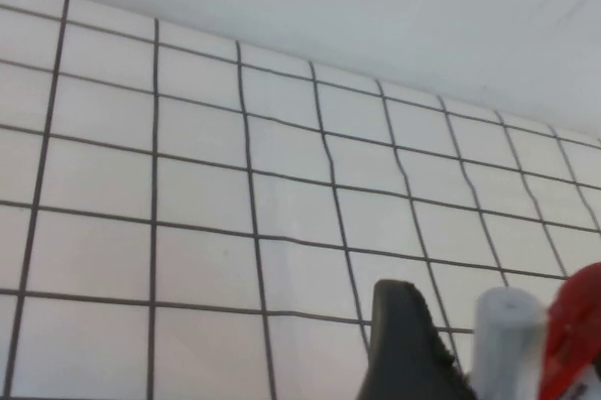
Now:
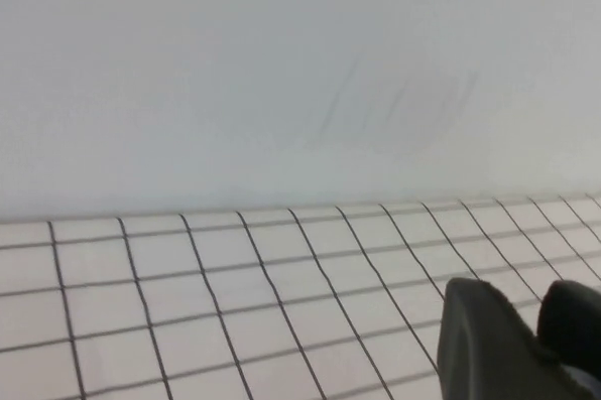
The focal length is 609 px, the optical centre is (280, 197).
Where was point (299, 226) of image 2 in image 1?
[506, 131]
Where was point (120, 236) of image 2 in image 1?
[309, 79]
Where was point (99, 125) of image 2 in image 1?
out of view
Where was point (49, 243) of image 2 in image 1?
[235, 62]
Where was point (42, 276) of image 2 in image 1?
[225, 95]
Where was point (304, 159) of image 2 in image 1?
[545, 50]
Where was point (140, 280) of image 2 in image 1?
[327, 134]
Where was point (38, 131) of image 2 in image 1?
out of view
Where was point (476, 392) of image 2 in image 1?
on the gripper
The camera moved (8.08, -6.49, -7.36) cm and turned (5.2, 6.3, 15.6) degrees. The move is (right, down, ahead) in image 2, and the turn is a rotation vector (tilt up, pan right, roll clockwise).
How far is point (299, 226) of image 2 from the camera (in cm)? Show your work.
In image 1: (506, 131)
Lens distortion: small
Without the rotation = (506, 131) rotated by (-5.2, -6.3, -15.6) degrees = (414, 140)
Shift in x = 414 − 299 = 115 px
Pixels from centre = 414 − 280 = 134 px
Depth = (focal length × move right − pixels from centre × move ahead) / shift = (609 × 8.08 − 134 × (-7.36)) / 115 = (4920.72 − (-986.24)) / 115 = 5906.96 / 115 = 51.4 cm
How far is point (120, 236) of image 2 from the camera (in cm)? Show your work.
In image 1: (309, 79)
Lens distortion: small
Without the rotation = (309, 79) rotated by (-5.2, -6.3, -15.6) degrees = (218, 140)
Shift in x = 218 − 120 = 98 px
Pixels from centre = 218 − 280 = -62 px
Depth = (focal length × move right − pixels from centre × move ahead) / shift = (609 × 8.08 − (-62) × (-7.36)) / 98 = (4920.72 − 456.32) / 98 = 4464.4 / 98 = 45.6 cm
